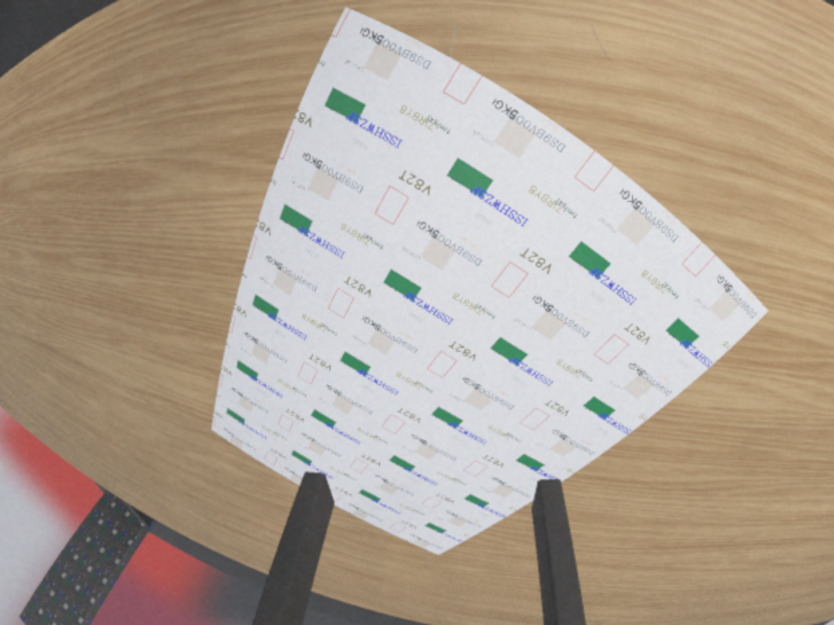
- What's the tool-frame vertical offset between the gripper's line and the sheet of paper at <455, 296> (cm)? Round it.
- 3 cm up
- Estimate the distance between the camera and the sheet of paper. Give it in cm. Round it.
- 17 cm
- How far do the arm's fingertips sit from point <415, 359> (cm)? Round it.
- 8 cm
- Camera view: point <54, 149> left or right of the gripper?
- left
